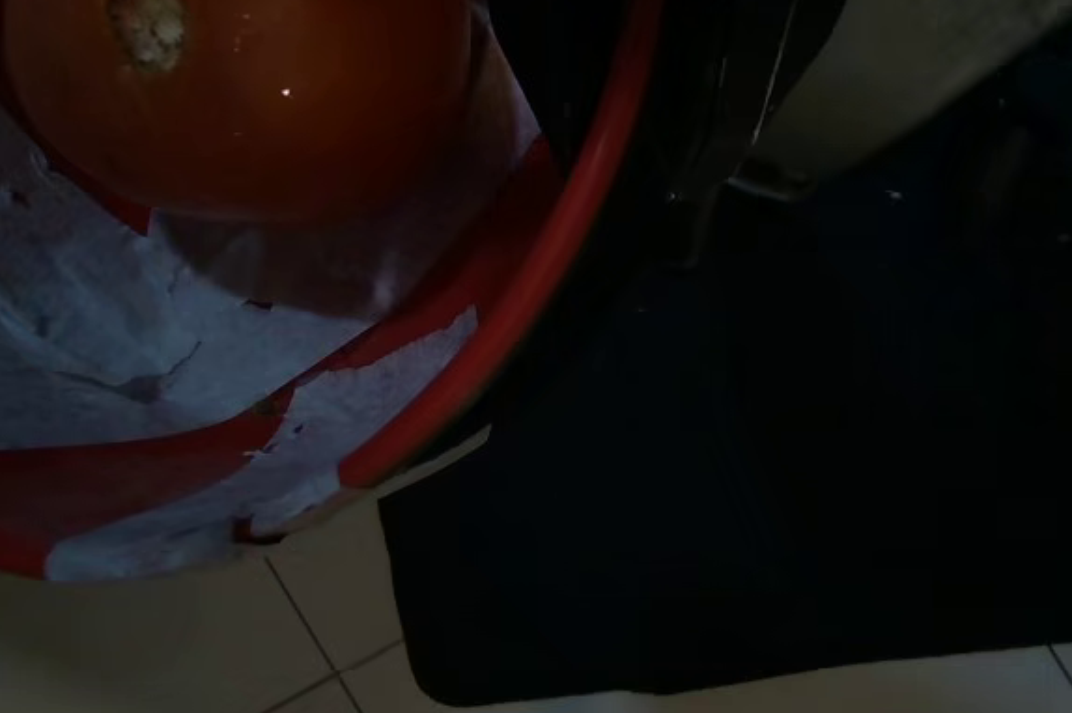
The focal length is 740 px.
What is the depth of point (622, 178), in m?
0.062
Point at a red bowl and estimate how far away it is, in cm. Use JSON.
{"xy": [262, 394], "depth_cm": 12.6}
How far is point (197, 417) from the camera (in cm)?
12.2
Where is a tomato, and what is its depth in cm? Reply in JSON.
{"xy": [236, 19], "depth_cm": 9.0}
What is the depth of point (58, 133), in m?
0.101
